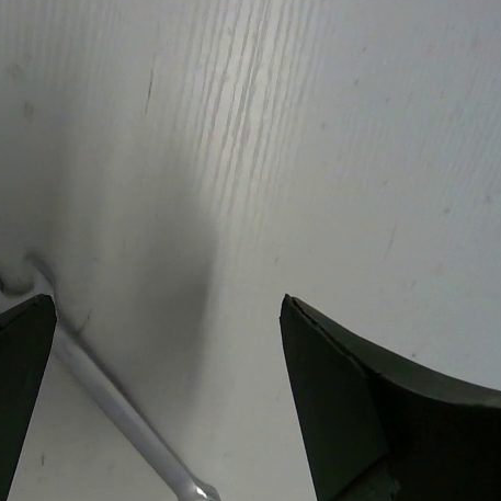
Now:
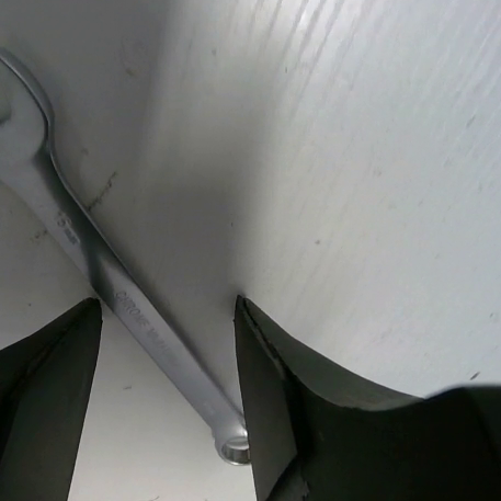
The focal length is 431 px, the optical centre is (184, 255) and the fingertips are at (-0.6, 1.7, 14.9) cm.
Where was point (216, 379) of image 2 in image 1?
[175, 453]
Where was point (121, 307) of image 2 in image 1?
[101, 398]
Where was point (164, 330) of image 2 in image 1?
[133, 413]
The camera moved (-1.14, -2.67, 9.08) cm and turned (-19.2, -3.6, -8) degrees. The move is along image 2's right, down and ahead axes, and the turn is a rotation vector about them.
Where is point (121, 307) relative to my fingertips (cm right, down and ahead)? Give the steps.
Same point in image 1: (101, 398)
Lens distortion: small
With the camera's turn undone = (101, 398) rotated by (19.2, 3.6, 8) degrees = (124, 238)
Shift in y = 238 - 307 = -69 px
Pixels from centre = 238 - 255 = -17 px
Depth = (focal length · move down - pixels from centre · move ahead) / shift = (431 · (-2.67) - (-17) · 9.08) / (-69) = (-1150.77 - (-154.36)) / (-69) = -996.41 / (-69) = 14.4 cm
Right of the camera = (x - centre x) · depth / focal length = (121 - 184) · 14.4 / 431 = -2.1 cm
Down from the camera = (y - centre y) · depth / focal length = (307 - 255) · 14.4 / 431 = 1.7 cm
Offset = (right, down, depth) - fingertips = (-2.1, 1.7, 14.4) - (-0.6, 1.7, 14.9) = (-1.5, 0.0, -0.5) cm
Between the fingers? yes
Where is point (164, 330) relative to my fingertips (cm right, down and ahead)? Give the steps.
Same point in image 1: (133, 413)
Lens distortion: small
With the camera's turn undone = (133, 413) rotated by (19.2, 3.6, 8) degrees = (152, 256)
Shift in y = 256 - 330 = -74 px
Pixels from centre = 256 - 255 = 1 px
Depth = (focal length · move down - pixels from centre · move ahead) / shift = (431 · (-2.67) - 1 · 9.08) / (-74) = (-1150.77 - 9.08) / (-74) = -1159.85 / (-74) = 15.7 cm
Right of the camera = (x - centre x) · depth / focal length = (164 - 184) · 15.7 / 431 = -0.7 cm
Down from the camera = (y - centre y) · depth / focal length = (330 - 255) · 15.7 / 431 = 2.7 cm
Offset = (right, down, depth) - fingertips = (-0.7, 2.7, 15.7) - (-0.6, 1.7, 14.9) = (-0.1, 1.0, 0.8) cm
Between the fingers? maybe
